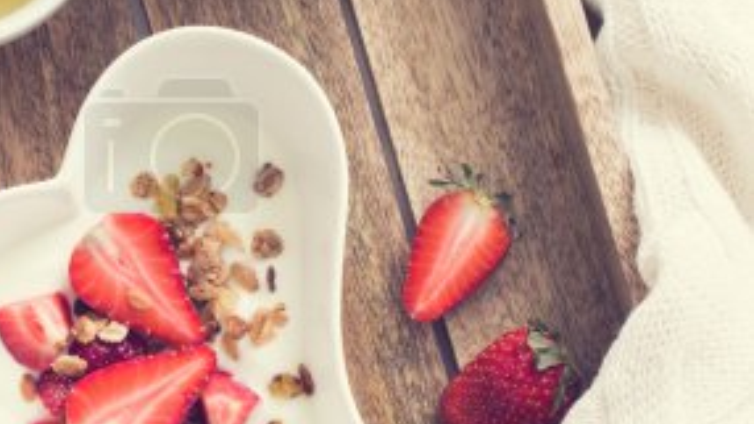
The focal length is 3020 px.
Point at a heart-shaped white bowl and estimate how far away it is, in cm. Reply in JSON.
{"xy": [32, 259], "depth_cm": 82.0}
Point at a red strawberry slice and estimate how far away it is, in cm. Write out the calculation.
Pixel: (457, 246)
Edge pixels: (420, 319), (481, 177)
Size in the image = √((481 - 420)² + (319 - 177)²) = 155 px
Physical size ≈ 4.2 cm
Depth = focal length × physical size / size in the image = 3020 × 4.2 / 155 = 81.8 cm
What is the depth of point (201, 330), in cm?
81.8
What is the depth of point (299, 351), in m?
0.822
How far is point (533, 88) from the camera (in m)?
0.835
